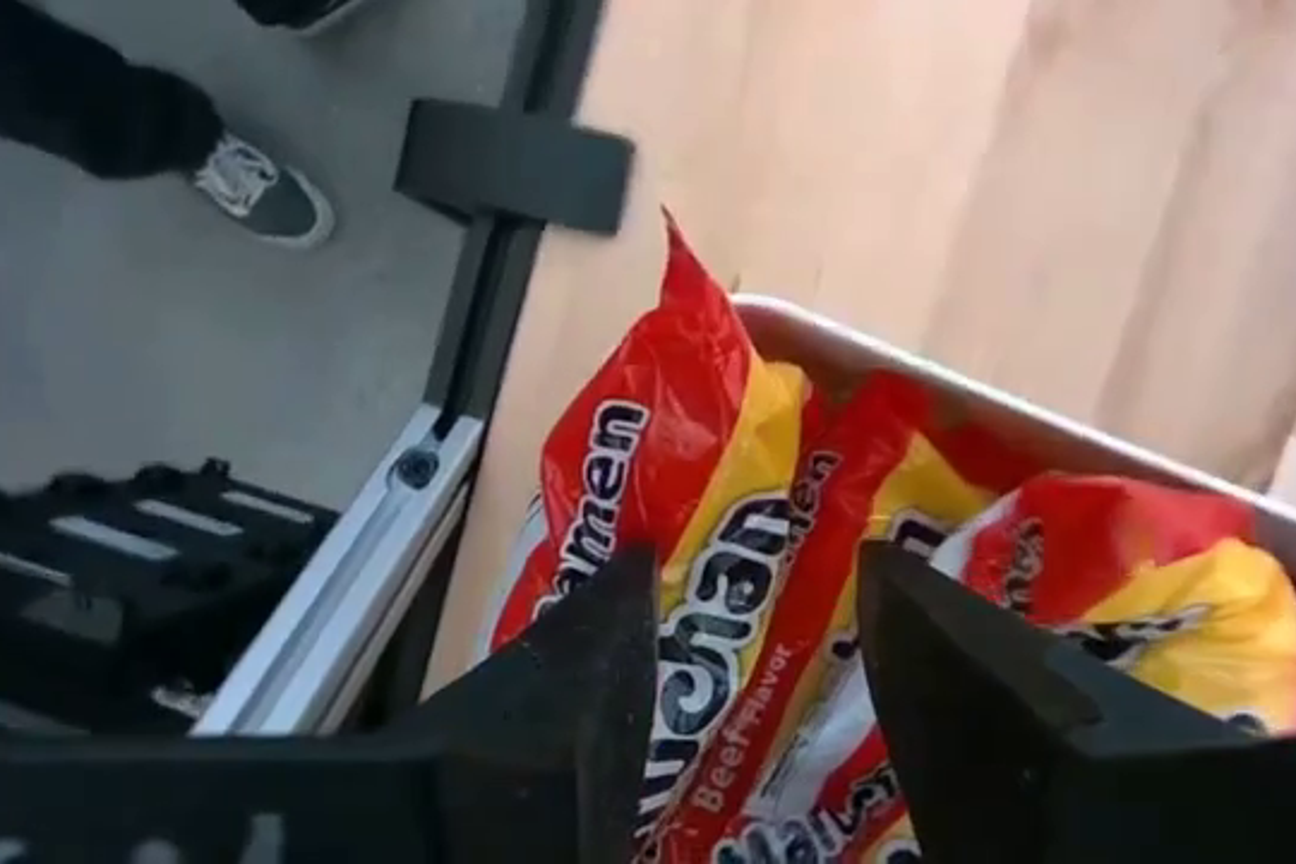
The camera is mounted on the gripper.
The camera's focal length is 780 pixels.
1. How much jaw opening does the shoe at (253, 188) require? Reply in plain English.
Best guess: 8.6 cm.
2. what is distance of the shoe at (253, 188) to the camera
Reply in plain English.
Roughly 91.2 cm from the viewpoint.
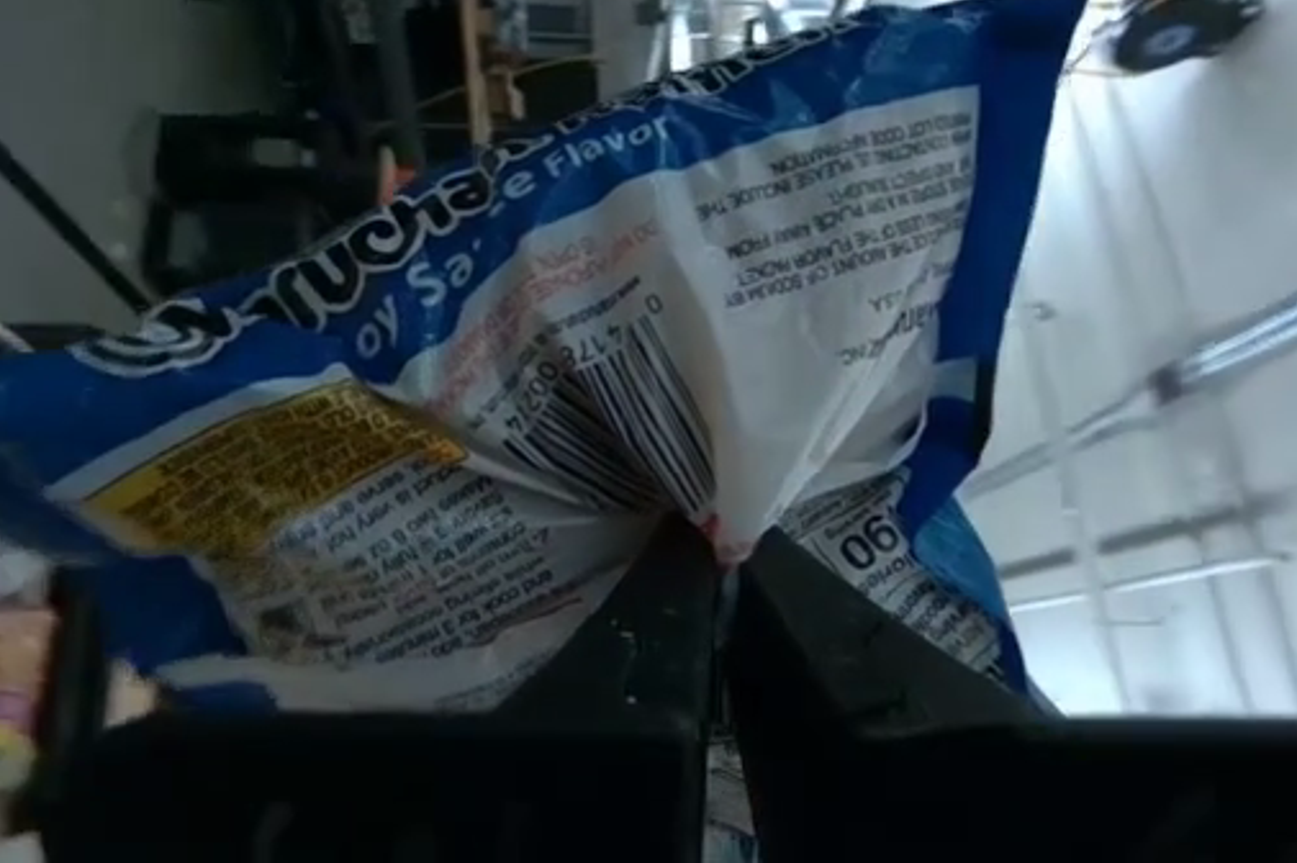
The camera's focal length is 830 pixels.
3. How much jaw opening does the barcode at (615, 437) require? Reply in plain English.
Best guess: 1.9 cm.
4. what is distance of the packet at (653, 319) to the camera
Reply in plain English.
Roughly 10.2 cm from the viewpoint.
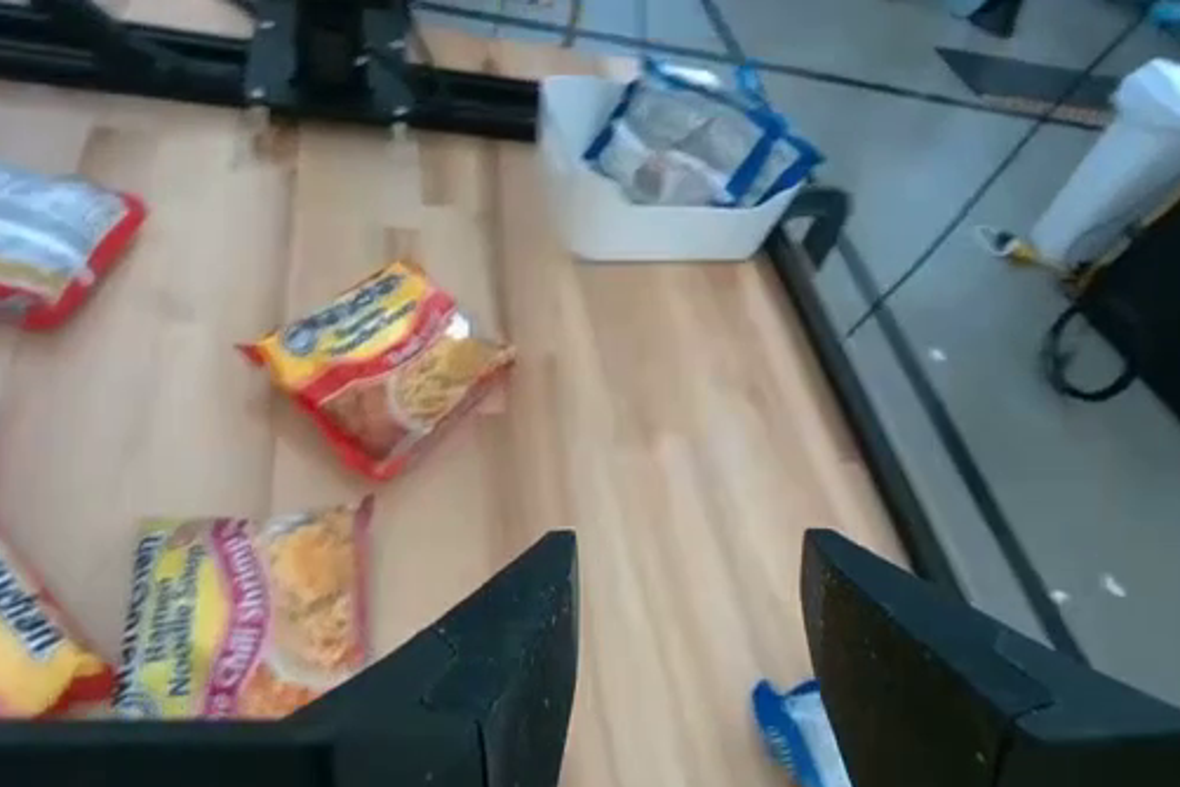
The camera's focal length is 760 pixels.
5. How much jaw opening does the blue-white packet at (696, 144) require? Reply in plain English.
Best guess: 9.5 cm.
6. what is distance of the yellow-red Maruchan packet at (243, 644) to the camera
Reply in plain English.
Roughly 32.2 cm from the viewpoint.
